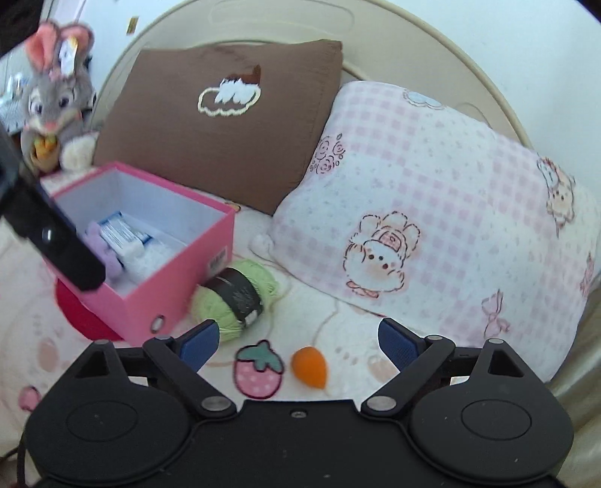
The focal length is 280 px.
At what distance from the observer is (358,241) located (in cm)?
38.4

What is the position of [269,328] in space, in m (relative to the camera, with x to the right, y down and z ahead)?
(-0.037, 0.086, 0.340)

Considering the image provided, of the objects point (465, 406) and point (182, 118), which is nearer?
point (465, 406)

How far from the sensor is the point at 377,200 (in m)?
0.383

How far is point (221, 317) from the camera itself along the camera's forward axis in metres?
0.284

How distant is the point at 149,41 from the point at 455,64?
849 millimetres

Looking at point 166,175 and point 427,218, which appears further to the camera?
point 166,175

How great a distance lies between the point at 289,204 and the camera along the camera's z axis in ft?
1.386

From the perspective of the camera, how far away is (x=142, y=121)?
502 millimetres

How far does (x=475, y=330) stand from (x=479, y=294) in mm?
53

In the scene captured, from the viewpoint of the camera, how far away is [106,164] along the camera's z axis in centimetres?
54.6

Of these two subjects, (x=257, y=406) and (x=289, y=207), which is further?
(x=289, y=207)

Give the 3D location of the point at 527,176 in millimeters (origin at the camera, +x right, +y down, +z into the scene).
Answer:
(354, -129, 314)

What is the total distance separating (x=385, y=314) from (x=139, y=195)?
0.433m

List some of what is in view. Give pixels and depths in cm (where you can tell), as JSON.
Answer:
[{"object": "grey bunny plush", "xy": [56, 98]}, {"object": "orange ball", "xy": [309, 366], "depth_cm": 29.1}, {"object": "beige headboard", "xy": [375, 26], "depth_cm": 38.1}, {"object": "box", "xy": [180, 277], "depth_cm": 28.3}]

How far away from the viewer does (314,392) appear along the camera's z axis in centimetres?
28.5

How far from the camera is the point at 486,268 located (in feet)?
1.117

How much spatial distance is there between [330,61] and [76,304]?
540 mm
